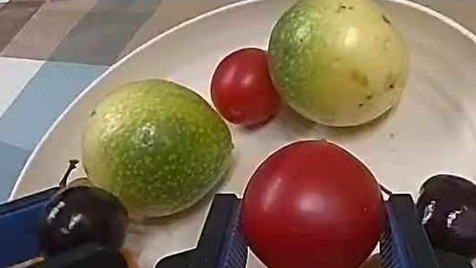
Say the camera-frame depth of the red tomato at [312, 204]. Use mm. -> The camera is 114 mm from the red tomato at [312, 204].
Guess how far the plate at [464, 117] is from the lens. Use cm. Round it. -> The depth is 21 cm.
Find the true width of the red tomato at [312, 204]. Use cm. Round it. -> 3 cm
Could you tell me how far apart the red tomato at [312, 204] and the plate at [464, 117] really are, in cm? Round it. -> About 11 cm.
